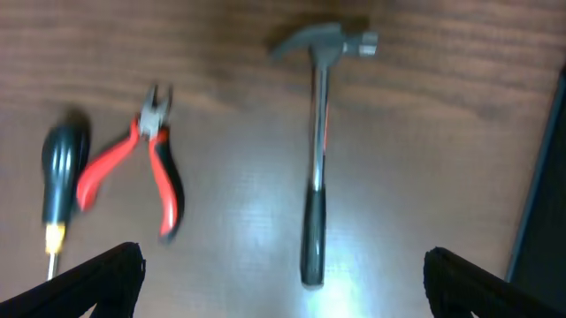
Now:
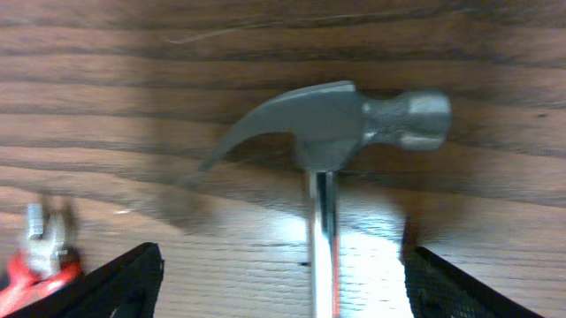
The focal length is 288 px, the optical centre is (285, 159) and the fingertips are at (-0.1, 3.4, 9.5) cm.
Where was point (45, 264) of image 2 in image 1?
[153, 128]
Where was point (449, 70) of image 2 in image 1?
[378, 13]
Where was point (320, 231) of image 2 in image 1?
[322, 99]
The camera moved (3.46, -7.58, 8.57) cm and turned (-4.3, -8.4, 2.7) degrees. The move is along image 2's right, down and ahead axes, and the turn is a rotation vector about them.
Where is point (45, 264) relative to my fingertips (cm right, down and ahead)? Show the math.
Same point in image 1: (153, 128)
Lens distortion: small
With the camera's turn undone = (153, 128) rotated by (4.3, 8.4, -2.7) degrees = (198, 113)
Shift in x = 198 − 45 = 153 px
Pixels from centre = 198 − 285 = -87 px
Depth = (focal length × move right − pixels from centre × move ahead) / shift = (288 × 3.46 − (-87) × 8.57) / 153 = (996.48 − (-745.59)) / 153 = 1742.07 / 153 = 11.4 cm
Right of the camera = (x − centre x) × depth / focal length = (45 − 285) × 11.4 / 288 = -9.5 cm
Down from the camera = (y − centre y) × depth / focal length = (264 − 159) × 11.4 / 288 = 4.2 cm
Offset = (right, down, depth) − fingertips = (-9.5, 4.2, 11.4) − (-0.1, 3.4, 9.5) = (-9.4, 0.8, 1.9) cm
Between the fingers? no
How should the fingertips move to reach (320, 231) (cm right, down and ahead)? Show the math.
Same point in image 1: (322, 99)
Lens distortion: small
With the camera's turn undone = (322, 99) rotated by (4.3, 8.4, -2.7) degrees = (364, 71)
Shift in y = 71 − 231 = -160 px
Pixels from centre = 71 − 159 = -88 px
Depth = (focal length × move down − pixels from centre × move ahead) / shift = (288 × (-7.58) − (-88) × 8.57) / (-160) = (-2183.04 − (-754.16)) / (-160) = -1428.88 / (-160) = 8.9 cm
Right of the camera = (x − centre x) × depth / focal length = (320 − 285) × 8.9 / 288 = 1.1 cm
Down from the camera = (y − centre y) × depth / focal length = (231 − 159) × 8.9 / 288 = 2.2 cm
Offset = (right, down, depth) − fingertips = (1.1, 2.2, 8.9) − (-0.1, 3.4, 9.5) = (1.2, -1.2, -0.6) cm
Between the fingers? maybe
